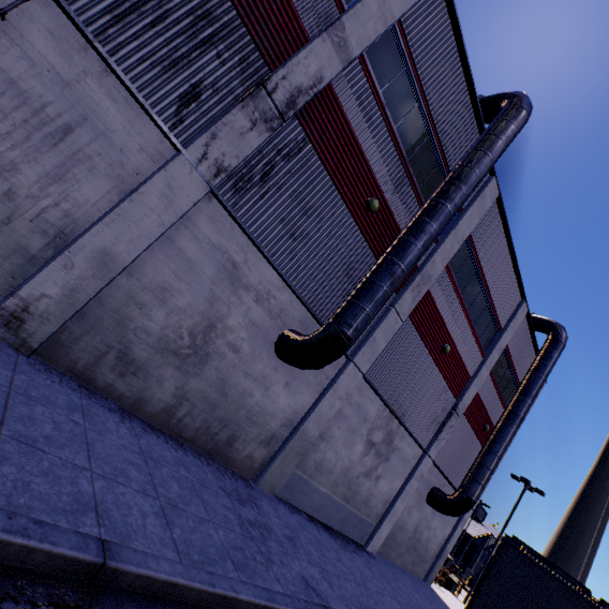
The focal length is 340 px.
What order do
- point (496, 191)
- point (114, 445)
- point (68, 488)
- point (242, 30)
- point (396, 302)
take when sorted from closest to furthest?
1. point (68, 488)
2. point (114, 445)
3. point (242, 30)
4. point (396, 302)
5. point (496, 191)

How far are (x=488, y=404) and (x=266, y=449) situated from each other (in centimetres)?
1464

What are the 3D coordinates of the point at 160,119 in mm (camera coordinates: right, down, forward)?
(-2940, -3790, 7059)

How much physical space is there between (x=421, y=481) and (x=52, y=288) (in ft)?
57.1

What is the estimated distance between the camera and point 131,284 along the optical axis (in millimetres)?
7461

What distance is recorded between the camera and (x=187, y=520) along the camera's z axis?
5.64 m

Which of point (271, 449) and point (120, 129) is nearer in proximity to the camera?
point (120, 129)

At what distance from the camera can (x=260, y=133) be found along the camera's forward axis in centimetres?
808

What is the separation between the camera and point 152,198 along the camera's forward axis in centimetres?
712

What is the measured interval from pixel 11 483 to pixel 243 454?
7.21 metres

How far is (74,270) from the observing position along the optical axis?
665 centimetres

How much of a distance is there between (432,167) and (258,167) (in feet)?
23.4

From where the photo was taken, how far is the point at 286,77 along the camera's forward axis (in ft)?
26.7

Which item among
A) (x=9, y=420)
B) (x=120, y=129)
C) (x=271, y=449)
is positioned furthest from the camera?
(x=271, y=449)

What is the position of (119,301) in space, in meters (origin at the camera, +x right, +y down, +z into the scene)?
(-3.94, -0.06, 7.41)

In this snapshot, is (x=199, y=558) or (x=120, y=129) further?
(x=120, y=129)

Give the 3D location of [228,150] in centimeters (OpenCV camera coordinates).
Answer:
(-170, -348, 777)

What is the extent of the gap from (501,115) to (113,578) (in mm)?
14897

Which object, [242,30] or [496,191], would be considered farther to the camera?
[496,191]

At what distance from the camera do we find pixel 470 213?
45.1 feet

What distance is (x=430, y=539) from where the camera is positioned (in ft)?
62.4

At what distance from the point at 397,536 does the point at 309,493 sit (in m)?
7.72

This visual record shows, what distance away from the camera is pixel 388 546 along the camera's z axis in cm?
1648
